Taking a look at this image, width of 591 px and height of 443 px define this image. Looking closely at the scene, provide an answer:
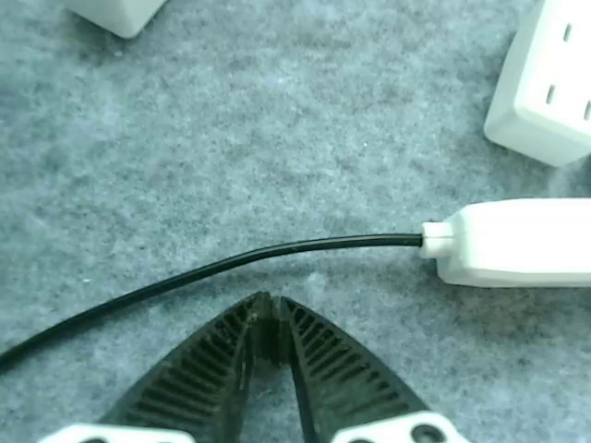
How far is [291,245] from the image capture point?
0.385ft

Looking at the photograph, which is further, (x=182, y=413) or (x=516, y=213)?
(x=516, y=213)

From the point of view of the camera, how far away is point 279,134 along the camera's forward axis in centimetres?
13.3

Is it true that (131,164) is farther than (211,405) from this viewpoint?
Yes

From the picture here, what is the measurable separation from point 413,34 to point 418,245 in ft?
0.250

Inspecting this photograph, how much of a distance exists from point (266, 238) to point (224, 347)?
0.038 metres

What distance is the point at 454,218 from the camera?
11.1 cm

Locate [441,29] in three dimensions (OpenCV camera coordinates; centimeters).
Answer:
(4.7, -6.6, 14.4)

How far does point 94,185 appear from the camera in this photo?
12.6 centimetres

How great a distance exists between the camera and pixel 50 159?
127mm

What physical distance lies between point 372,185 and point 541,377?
75 millimetres

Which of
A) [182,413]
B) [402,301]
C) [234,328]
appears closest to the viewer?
[182,413]

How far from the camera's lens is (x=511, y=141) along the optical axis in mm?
131

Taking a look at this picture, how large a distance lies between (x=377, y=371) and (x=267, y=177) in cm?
6.6

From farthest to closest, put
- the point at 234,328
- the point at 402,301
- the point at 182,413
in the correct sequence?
the point at 402,301 → the point at 234,328 → the point at 182,413

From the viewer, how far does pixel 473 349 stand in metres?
0.123

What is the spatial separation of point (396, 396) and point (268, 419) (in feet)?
0.152

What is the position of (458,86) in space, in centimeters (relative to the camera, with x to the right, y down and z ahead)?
(5.1, -4.5, 14.0)

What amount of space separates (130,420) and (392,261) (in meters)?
0.081

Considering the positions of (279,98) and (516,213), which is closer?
(516,213)

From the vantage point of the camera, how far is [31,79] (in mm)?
131

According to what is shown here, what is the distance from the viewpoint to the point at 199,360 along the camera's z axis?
0.302 feet

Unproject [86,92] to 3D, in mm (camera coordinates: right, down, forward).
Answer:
(-69, -41, 132)
